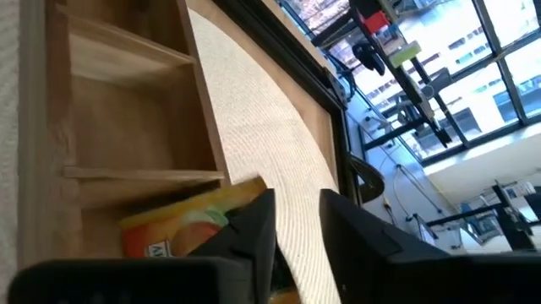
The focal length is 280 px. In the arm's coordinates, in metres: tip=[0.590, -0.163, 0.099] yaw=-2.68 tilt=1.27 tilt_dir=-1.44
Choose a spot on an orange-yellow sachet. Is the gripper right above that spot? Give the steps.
Orange-yellow sachet: at (190, 223)
Spot straight below the gripper: (171, 264)
Error right in the picture ≈ -0.017 m, ignoring height (the point only appears right of the landing spot because of the viewpoint)
Error up in the picture ≈ 0.004 m
Picture right, in the arm's axes = (cos(yaw), sin(yaw)) = (cos(-2.68), sin(-2.68)) = (-0.895, -0.445)
Picture up, in the arm's axes = (-sin(yaw), cos(yaw)) = (0.445, -0.895)
Move = error right × picture right + error up × picture up = -0.017 × (-0.895, -0.445) + 0.004 × (0.445, -0.895) = (0.017, 0.004) m
Target = tip + move = (0.590, -0.163) + (0.017, 0.004) = (0.607, -0.159) m
Distance to move = √(0.017² + 0.004²) = 0.017 m
Lined up (within 0.02 m)? 0.017 < 0.02, so yes
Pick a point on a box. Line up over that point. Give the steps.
Box: at (128, 101)
Spot straight below the gripper: (171, 264)
Error right in the picture ≈ -0.065 m
Error up in the picture ≈ 0.077 m
Picture right, in the arm's axes = (cos(yaw), sin(yaw)) = (cos(-2.68), sin(-2.68)) = (-0.895, -0.445)
Picture up, in the arm's axes = (-sin(yaw), cos(yaw)) = (0.445, -0.895)
Move = error right × picture right + error up × picture up = -0.065 × (-0.895, -0.445) + 0.077 × (0.445, -0.895) = (0.092, -0.040) m
Target = tip + move = (0.590, -0.163) + (0.092, -0.040) = (0.682, -0.203) m
Distance to move = √(0.092² + (-0.040)²) = 0.100 m
Lined up before moving (within 0.02 m)? 0.100 ≥ 0.02, so no
